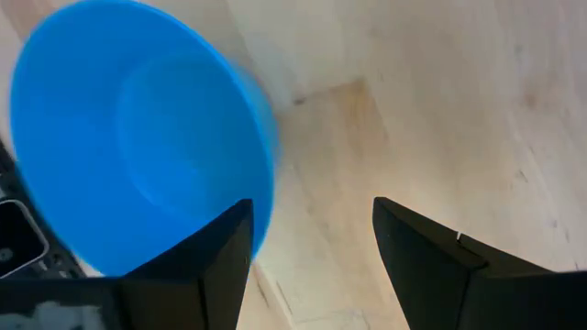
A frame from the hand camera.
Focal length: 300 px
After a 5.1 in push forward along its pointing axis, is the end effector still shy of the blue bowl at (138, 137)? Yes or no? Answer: no
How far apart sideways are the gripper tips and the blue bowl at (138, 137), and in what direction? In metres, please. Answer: left by 0.094 m
